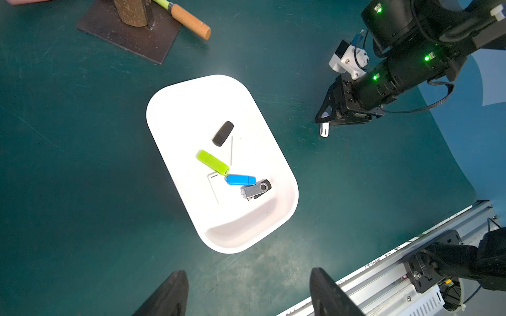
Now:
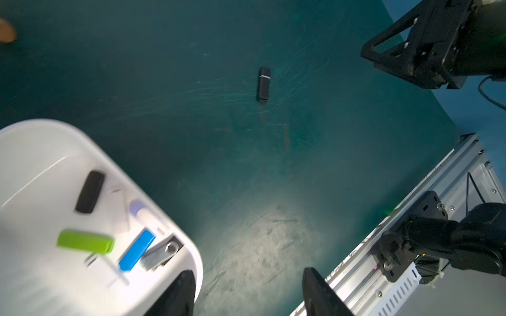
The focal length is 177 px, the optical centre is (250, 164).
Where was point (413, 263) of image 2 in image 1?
[437, 286]
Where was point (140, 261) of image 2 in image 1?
[241, 189]
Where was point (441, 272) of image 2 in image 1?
[463, 304]
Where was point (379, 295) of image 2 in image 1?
[409, 300]
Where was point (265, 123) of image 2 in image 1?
[333, 133]
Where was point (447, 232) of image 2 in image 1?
[470, 256]
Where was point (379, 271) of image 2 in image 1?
[407, 280]
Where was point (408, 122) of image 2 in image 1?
[434, 171]
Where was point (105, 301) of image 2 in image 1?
[214, 208]
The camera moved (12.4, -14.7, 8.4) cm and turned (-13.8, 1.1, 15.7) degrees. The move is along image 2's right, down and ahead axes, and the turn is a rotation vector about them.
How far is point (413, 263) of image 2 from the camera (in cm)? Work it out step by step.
Same point in image 1: (437, 286)
Lens distortion: small, but non-square pixels can throw off triangulation
Depth ≈ 34.6 cm
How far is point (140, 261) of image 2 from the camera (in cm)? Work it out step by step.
Same point in image 1: (241, 189)
Lens distortion: small, but non-square pixels can throw off triangulation
Depth ≈ 23.0 cm
